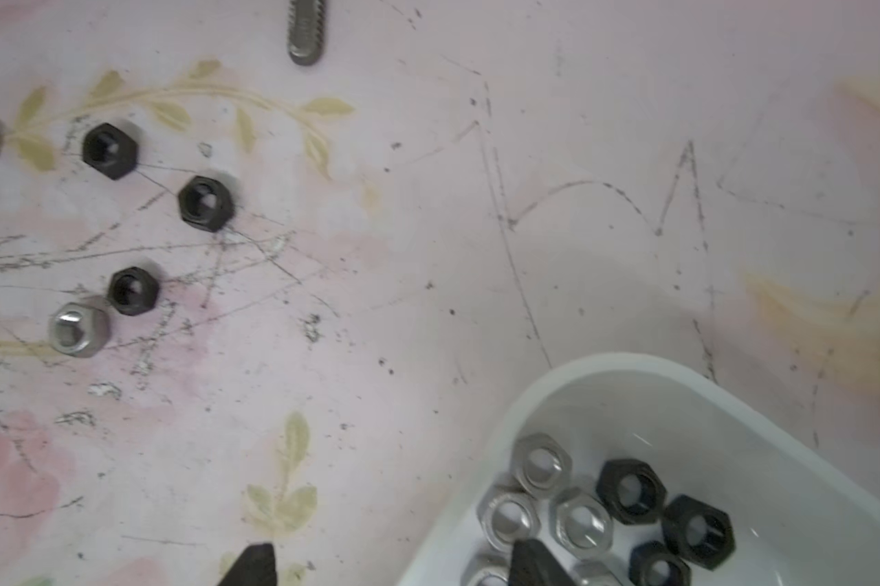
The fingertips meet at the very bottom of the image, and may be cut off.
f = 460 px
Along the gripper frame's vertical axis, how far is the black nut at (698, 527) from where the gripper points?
The up/down offset of the black nut at (698, 527) from the tool axis, in the tool frame, is 0.082m down.
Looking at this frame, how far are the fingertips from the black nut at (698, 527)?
The fingertips are 0.176m from the black nut at (698, 527).
